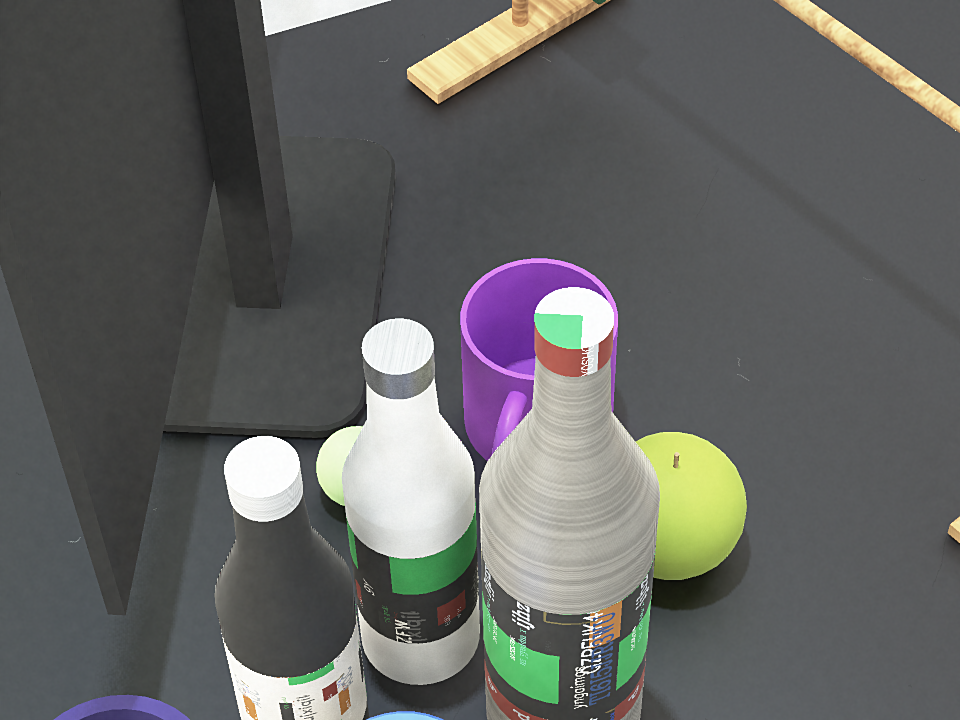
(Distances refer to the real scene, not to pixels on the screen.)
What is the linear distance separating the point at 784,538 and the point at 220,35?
38.5 cm

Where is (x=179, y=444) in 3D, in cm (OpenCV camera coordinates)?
(-16.3, 4.6, 110.9)

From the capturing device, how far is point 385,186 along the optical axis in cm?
121.1

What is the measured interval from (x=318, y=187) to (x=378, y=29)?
0.493 ft

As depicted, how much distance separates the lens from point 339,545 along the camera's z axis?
1067mm

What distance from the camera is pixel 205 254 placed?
1180 millimetres

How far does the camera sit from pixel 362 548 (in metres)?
0.935

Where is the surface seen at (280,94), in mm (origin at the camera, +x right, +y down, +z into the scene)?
(-124, -165, 1275)

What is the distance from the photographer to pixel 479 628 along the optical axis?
1.027m

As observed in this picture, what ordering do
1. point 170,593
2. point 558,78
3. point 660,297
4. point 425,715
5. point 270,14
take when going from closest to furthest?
point 425,715, point 170,593, point 660,297, point 558,78, point 270,14

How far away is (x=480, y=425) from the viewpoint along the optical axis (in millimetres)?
1079

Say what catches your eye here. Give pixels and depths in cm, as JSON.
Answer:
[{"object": "bottle", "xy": [568, 535], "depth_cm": 82.8}]

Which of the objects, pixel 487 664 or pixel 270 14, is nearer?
pixel 487 664

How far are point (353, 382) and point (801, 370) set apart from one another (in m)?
0.247

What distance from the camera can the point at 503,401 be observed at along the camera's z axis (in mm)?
1046

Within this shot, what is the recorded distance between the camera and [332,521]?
107.6 centimetres

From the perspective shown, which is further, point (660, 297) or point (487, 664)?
point (660, 297)

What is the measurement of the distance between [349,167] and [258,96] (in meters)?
0.174
